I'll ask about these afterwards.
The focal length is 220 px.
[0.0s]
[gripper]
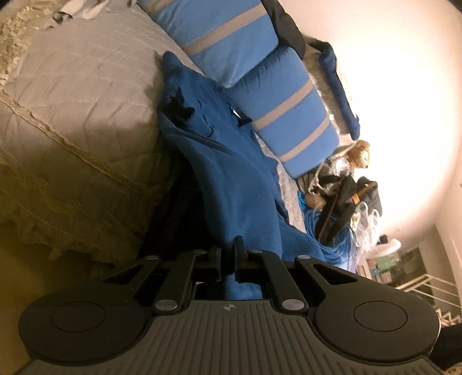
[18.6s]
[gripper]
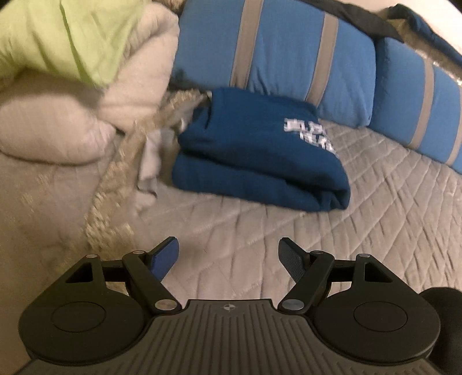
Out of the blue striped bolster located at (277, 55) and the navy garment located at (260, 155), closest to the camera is the navy garment.
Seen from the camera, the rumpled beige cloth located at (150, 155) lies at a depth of 28cm.
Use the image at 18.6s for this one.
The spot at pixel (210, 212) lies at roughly 25cm from the camera.
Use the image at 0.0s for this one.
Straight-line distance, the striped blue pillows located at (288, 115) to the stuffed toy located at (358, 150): 66cm.
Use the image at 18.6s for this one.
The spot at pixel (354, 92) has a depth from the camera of 42cm.
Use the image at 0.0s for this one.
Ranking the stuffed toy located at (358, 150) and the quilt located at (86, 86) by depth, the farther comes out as the stuffed toy.
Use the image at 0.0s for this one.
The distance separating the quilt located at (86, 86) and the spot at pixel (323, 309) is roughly 31cm.
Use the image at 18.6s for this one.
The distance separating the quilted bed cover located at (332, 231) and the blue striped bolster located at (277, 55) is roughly 39cm.
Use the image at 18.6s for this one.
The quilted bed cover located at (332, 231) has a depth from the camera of 24cm.
